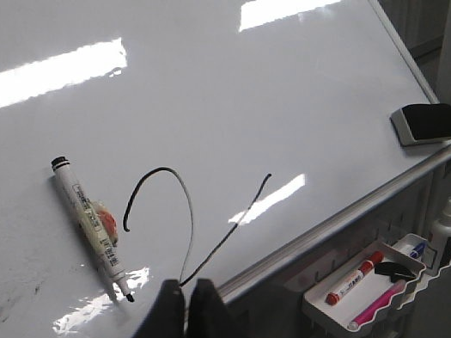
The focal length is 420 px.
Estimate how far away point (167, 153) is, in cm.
43.5
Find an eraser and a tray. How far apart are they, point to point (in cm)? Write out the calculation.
Eraser: at (423, 124), depth ≈ 61.2 cm
Tray: at (366, 291), depth ≈ 62.1 cm
Gap in the image plane ≈ 25.4 cm
Depth gap = 62.1 - 61.2 = 0.9 cm
Distance = √(gap in the image plane² + depth gap²) = √(25.4² + 0.9²) = 25.4 cm
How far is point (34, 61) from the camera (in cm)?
39.5
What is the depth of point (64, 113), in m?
0.40
